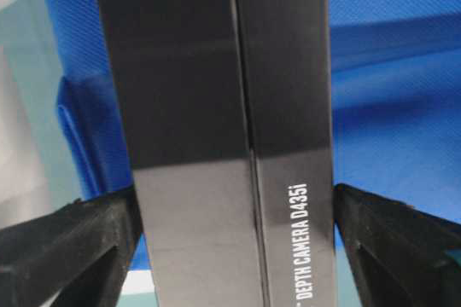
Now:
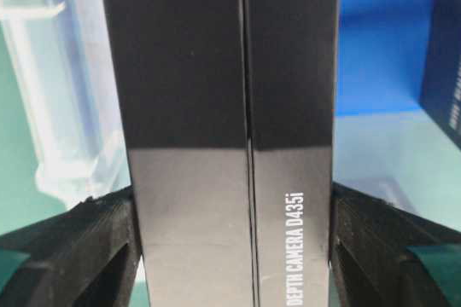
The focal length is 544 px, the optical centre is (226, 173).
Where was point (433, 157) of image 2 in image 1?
out of view
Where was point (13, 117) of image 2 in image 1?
out of view
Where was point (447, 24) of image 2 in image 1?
out of view
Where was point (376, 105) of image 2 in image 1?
hidden
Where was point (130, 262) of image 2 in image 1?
on the gripper
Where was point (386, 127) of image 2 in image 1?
hidden
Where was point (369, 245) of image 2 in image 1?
on the gripper
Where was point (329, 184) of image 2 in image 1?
moved
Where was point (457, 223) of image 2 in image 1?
out of view
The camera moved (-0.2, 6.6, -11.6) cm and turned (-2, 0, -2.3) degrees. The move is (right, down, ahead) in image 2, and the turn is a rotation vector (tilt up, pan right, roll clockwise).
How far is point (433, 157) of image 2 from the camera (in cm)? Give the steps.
Same point in image 1: out of view, so can't triangulate
Depth: about 33.7 cm
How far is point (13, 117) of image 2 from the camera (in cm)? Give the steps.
Same point in image 1: out of view, so can't triangulate
Depth: about 39.2 cm
